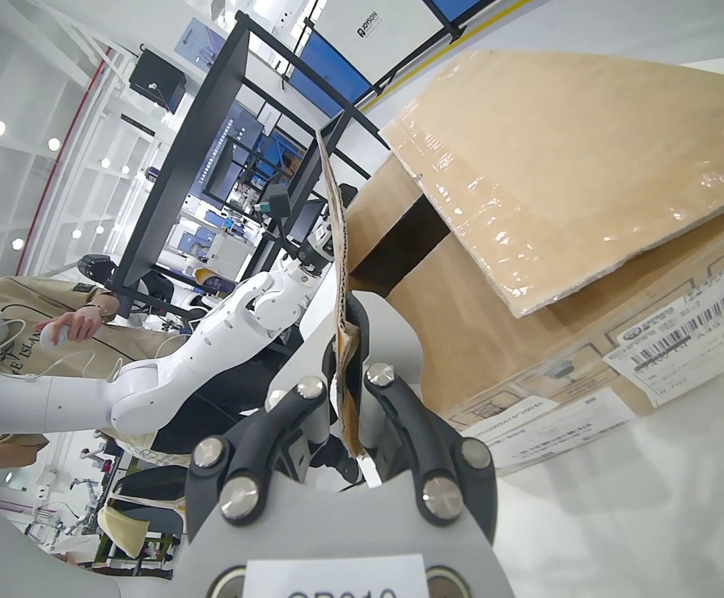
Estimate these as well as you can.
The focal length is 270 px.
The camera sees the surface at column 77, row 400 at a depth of 17.4 inches.
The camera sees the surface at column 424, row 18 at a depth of 85.4 inches.
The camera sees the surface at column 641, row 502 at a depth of 6.6 inches.
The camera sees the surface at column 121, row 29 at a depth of 114.1 inches.
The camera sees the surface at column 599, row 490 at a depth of 7.4 inches.
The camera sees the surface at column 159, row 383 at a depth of 19.1 inches.
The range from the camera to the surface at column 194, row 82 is 135.6 inches.
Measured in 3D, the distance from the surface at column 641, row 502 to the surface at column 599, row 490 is 1.0 inches.
